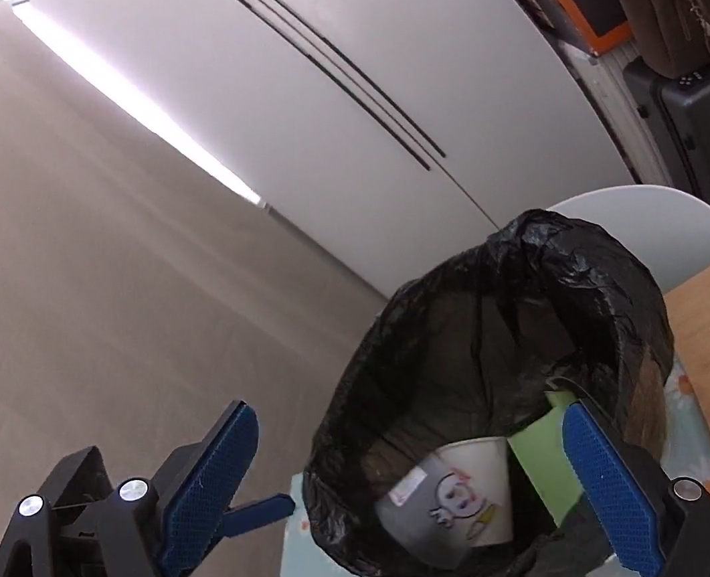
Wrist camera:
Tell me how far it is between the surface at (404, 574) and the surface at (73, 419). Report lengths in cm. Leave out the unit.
68.9
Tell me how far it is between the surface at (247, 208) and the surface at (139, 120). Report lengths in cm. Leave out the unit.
47.6
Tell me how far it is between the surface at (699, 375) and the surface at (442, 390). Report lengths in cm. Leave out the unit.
23.5
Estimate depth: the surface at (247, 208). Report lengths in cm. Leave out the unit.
127.7
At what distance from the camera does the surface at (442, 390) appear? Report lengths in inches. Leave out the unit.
14.6
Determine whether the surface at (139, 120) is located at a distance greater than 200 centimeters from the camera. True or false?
False.
